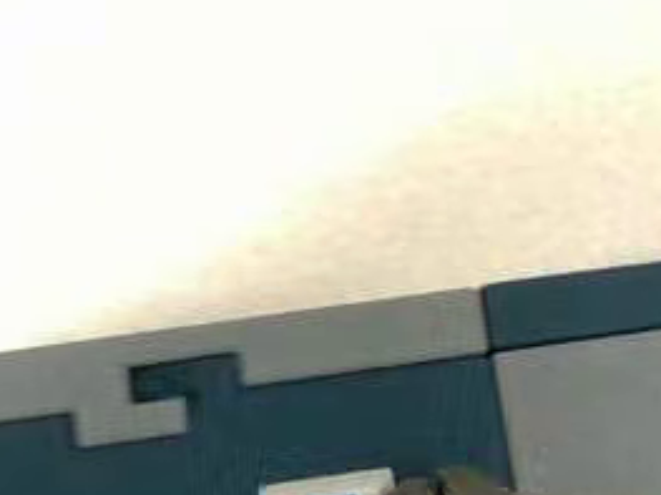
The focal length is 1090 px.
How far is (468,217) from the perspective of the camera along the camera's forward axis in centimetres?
25.7

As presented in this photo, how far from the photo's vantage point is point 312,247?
25.4 cm

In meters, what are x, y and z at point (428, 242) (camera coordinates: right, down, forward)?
(0.023, -0.001, 0.255)

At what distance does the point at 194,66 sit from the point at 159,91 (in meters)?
0.010

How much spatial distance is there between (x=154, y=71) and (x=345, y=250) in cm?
6.3

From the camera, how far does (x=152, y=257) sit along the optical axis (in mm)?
253

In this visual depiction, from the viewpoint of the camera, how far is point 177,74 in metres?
0.265

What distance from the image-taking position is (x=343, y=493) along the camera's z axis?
15.5 centimetres

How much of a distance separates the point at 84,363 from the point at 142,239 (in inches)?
3.81

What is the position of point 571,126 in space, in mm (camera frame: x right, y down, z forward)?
(58, -29, 264)

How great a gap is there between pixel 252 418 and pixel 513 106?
134 mm

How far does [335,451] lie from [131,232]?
0.370 ft

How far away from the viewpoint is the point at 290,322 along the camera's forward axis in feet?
0.530

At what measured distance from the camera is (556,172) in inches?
10.26

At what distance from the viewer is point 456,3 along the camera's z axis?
271 mm

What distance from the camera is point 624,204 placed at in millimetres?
259

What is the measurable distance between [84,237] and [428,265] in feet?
0.261

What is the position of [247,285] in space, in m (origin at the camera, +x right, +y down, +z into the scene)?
(-0.019, 0.009, 0.252)
